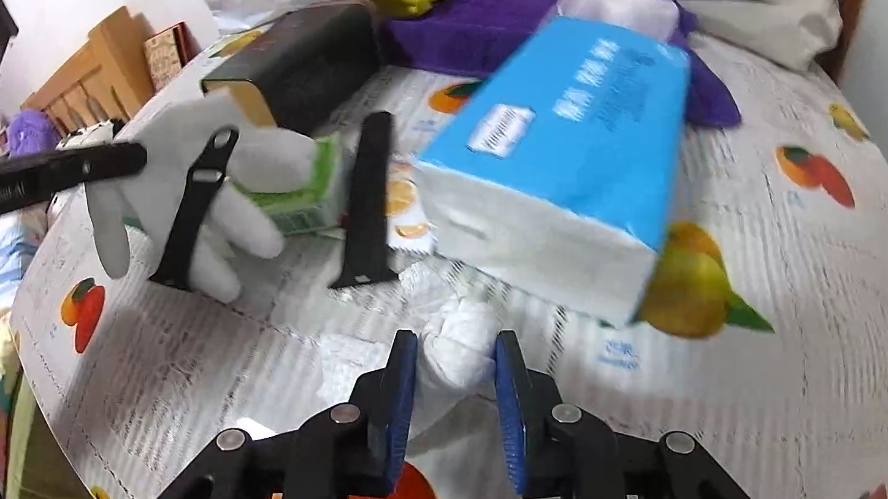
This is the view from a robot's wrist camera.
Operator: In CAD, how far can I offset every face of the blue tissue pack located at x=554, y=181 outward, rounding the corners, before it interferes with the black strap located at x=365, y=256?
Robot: Around 2 centimeters
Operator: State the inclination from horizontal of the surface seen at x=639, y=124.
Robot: Around 4°
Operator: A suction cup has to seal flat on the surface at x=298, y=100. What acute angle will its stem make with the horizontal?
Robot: Around 1°
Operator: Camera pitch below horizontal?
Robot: Around 55°
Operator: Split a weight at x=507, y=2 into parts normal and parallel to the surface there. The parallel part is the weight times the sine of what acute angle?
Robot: Around 4°
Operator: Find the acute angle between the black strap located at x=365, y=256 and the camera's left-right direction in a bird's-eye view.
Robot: Around 90°
